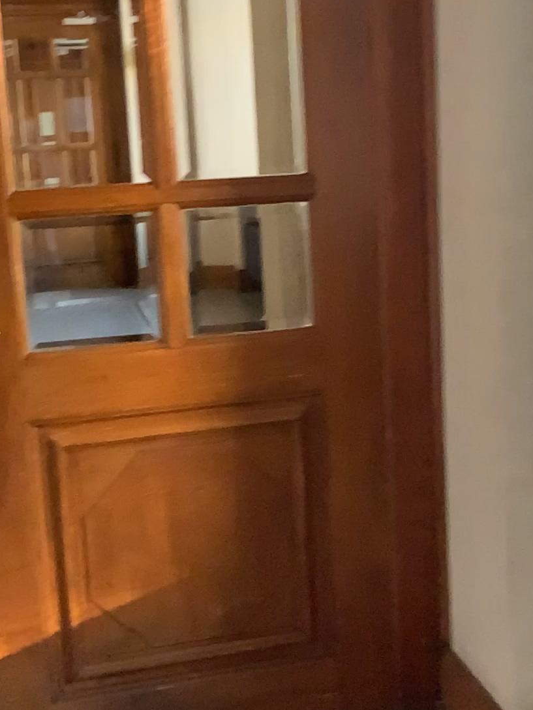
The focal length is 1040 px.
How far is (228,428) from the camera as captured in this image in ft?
8.31

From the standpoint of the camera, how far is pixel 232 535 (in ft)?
8.53

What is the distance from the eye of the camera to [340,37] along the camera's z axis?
2371mm

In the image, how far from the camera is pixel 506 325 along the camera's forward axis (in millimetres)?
2205

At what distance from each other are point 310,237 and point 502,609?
37.7 inches

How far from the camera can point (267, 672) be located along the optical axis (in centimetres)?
269

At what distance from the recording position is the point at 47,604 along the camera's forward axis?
2528mm

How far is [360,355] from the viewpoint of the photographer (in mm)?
2555

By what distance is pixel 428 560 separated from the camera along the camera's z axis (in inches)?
106

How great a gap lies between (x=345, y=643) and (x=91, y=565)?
691 mm

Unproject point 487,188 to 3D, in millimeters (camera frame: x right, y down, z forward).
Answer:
(475, -357, 2205)

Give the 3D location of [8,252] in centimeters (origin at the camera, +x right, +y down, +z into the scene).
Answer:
(-58, -23, 233)

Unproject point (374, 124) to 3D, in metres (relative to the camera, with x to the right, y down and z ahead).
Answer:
(0.26, -0.54, 2.43)

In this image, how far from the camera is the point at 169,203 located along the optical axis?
2337 millimetres
